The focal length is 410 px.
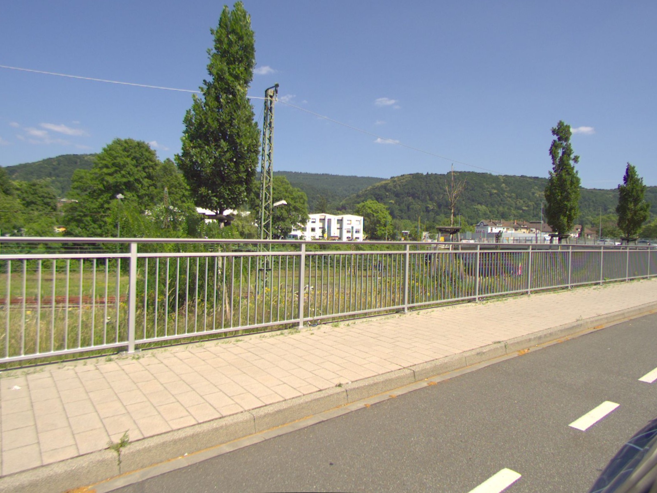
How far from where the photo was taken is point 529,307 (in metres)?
8.65

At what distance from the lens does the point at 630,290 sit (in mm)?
12171

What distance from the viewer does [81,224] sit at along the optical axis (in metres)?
72.6

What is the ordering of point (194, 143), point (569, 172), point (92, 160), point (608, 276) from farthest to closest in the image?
point (92, 160), point (569, 172), point (608, 276), point (194, 143)

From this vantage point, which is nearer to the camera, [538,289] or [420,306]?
[420,306]

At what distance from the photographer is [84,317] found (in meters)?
6.45

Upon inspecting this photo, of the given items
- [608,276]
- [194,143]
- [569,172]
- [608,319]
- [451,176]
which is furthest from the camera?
[569,172]

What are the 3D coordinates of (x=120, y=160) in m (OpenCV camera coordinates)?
(-39.49, -15.66, 75.21)

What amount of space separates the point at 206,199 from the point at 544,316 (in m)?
6.53

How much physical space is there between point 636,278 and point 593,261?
178 inches

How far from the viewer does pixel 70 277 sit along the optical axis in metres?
4.27

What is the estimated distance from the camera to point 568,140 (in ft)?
53.1

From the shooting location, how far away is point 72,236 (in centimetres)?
420

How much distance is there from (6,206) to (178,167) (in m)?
80.3

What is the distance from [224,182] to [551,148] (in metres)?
14.3

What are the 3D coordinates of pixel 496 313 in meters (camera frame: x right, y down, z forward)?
(3.17, 1.22, 7.89)

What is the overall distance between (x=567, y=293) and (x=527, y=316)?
4.06m

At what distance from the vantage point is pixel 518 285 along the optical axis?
1051 cm

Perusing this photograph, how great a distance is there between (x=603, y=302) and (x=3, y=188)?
88908 mm

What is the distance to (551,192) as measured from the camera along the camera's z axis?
53.3 feet

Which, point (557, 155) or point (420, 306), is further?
point (557, 155)

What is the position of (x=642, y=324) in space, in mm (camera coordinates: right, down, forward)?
(5849, 1397, 7912)

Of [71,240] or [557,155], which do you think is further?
[557,155]
